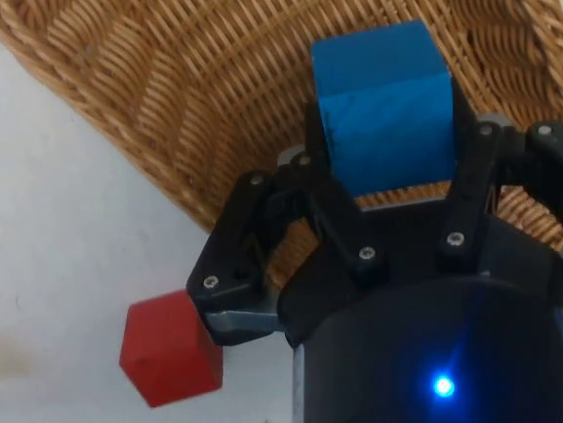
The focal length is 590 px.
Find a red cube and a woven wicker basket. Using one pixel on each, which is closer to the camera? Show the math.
Red cube: at (172, 361), depth ~ 36.8 cm
Woven wicker basket: at (179, 51), depth ~ 29.0 cm
Compare the depths: 29.0 < 36.8
Closer: woven wicker basket
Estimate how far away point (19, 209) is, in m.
0.347
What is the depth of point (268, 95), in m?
0.308
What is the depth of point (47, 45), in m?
0.230
